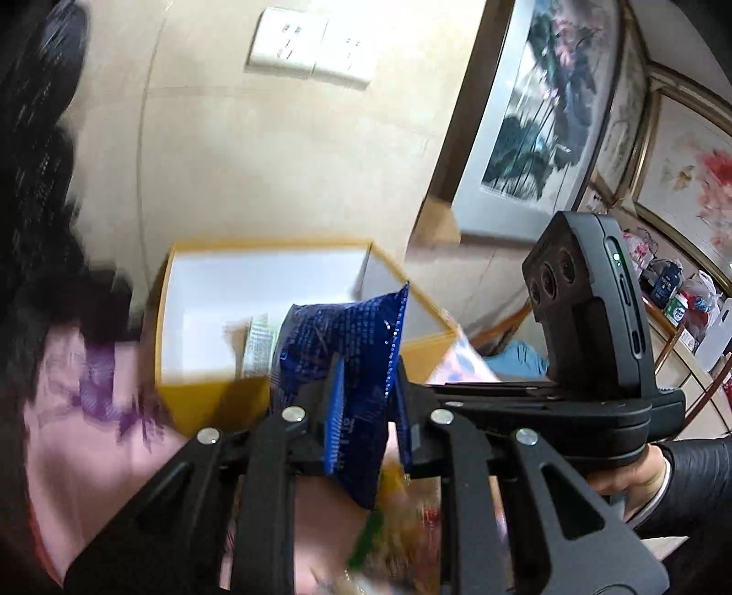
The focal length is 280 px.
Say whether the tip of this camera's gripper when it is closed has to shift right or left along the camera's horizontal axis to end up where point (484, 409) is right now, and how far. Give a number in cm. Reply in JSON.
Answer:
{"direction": "right", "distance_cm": 4.3}

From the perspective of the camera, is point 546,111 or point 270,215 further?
point 546,111

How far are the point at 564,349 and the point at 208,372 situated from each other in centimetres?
36.7

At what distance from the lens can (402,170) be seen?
0.441 meters

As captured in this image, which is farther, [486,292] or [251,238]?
[486,292]

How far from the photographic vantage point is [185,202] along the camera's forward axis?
31.0 centimetres

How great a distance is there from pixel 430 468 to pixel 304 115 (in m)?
0.391

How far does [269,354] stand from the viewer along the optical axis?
0.320m

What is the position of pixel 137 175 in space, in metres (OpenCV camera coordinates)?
(-0.293, -0.150, 0.250)

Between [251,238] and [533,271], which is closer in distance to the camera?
[533,271]

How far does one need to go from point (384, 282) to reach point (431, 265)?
0.705 ft

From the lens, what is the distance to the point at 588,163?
2.111 feet

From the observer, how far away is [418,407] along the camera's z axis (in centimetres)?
8.4

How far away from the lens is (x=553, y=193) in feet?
2.114

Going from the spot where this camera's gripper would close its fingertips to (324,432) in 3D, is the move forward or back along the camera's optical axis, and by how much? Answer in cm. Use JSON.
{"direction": "back", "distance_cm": 5.8}

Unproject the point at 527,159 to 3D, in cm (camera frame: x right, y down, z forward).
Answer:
(37.0, -30.2, 51.3)

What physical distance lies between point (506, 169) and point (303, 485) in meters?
0.641

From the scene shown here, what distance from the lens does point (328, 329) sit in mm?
126

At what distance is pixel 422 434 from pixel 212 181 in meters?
0.375

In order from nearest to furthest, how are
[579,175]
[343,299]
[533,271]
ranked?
[533,271] < [343,299] < [579,175]

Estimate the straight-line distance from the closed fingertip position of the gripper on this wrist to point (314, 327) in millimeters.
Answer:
30

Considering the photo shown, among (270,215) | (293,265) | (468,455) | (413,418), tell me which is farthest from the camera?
(293,265)

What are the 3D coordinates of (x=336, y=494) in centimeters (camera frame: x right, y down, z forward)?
(-3.0, 21.1, 23.6)

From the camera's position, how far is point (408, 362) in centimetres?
29.8

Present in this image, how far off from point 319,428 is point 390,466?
24.6 cm

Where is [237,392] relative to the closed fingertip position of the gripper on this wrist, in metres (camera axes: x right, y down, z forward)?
(-0.105, 0.048, 0.074)

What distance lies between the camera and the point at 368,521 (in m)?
0.215
